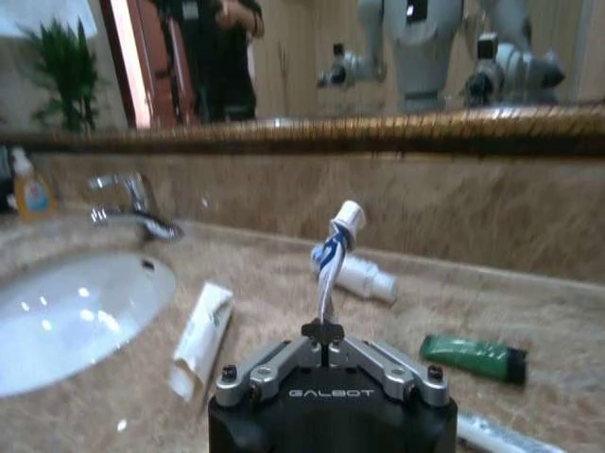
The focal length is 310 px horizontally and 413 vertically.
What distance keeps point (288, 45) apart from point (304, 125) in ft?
6.903

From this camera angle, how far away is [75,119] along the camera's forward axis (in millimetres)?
1166

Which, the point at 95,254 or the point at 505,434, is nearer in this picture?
the point at 505,434

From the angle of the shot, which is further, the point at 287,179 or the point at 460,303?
the point at 287,179

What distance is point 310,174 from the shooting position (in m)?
0.538

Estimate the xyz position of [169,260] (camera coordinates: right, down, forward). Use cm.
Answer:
(-27.4, 4.3, 61.6)

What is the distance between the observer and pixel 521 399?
289 millimetres

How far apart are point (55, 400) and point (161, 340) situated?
0.398 ft

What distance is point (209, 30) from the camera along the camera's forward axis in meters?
1.473

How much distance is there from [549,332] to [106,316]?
0.660m

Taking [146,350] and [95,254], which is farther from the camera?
[95,254]

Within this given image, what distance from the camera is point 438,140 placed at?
0.424 meters

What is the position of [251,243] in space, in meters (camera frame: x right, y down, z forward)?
(-0.106, 0.016, 0.606)

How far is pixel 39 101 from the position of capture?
4.026 feet

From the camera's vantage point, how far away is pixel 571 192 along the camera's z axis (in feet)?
1.211

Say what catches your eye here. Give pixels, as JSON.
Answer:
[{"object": "blue-and-white tube", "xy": [334, 248]}]

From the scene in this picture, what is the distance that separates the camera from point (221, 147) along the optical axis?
62.0 centimetres

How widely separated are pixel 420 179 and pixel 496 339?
0.621 feet
